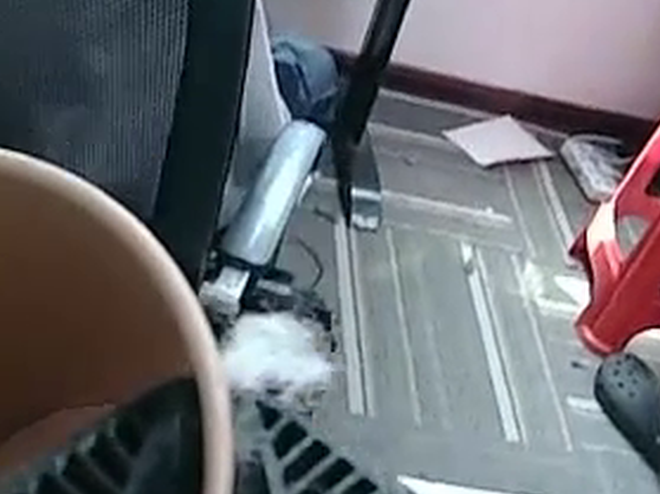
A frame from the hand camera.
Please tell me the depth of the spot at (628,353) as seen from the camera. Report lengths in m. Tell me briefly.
Roughly 1.78 m from the viewpoint.
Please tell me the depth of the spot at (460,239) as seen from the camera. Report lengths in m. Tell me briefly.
Roughly 1.95 m from the viewpoint.
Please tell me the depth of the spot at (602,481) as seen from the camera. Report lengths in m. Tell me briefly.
Roughly 1.56 m from the viewpoint.
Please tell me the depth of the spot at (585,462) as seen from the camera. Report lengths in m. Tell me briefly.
Roughly 1.58 m from the viewpoint.
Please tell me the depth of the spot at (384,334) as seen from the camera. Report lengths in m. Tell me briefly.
Roughly 1.68 m from the viewpoint.
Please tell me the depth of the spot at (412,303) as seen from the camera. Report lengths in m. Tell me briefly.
Roughly 1.77 m from the viewpoint.
